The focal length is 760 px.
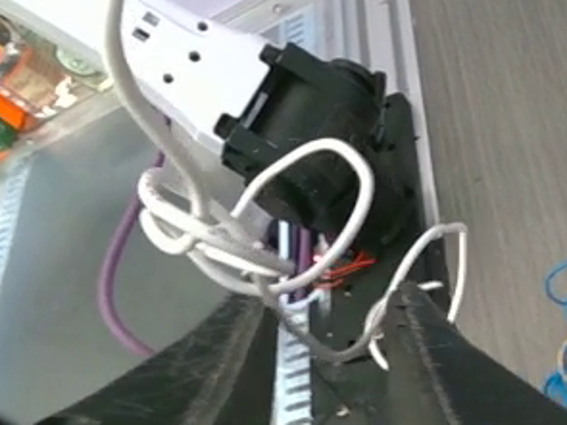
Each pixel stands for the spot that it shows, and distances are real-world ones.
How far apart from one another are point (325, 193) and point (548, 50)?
0.675 feet

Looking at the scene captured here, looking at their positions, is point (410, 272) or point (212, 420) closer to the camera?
point (212, 420)

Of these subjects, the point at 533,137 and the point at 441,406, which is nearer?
the point at 441,406

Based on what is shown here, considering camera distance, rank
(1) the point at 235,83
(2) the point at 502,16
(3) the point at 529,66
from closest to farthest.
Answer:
(1) the point at 235,83, (3) the point at 529,66, (2) the point at 502,16

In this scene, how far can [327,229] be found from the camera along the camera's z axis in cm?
44.7

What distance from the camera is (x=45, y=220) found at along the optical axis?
30.40 inches

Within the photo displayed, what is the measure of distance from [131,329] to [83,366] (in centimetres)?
5.3

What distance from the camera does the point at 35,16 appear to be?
0.40 m

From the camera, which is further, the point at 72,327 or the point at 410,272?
the point at 72,327

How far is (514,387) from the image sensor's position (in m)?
0.09

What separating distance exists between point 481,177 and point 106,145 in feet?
1.40

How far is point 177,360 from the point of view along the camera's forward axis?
10.1cm

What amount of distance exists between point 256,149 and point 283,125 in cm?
2.1

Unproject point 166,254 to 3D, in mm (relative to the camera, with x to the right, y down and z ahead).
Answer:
(-96, 35, 635)

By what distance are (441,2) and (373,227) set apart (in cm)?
22.0

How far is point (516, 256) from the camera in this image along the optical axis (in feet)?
1.44

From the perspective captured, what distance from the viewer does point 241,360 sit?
10.0cm

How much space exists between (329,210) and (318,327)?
0.10 metres

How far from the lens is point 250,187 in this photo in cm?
40.7

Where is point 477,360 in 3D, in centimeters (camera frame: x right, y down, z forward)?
(2.6, 2.0, 9.9)

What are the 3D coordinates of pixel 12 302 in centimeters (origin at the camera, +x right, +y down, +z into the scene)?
(-25.4, 8.5, 73.1)

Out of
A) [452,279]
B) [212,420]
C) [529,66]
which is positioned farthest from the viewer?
[529,66]

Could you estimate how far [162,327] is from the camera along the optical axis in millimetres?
591
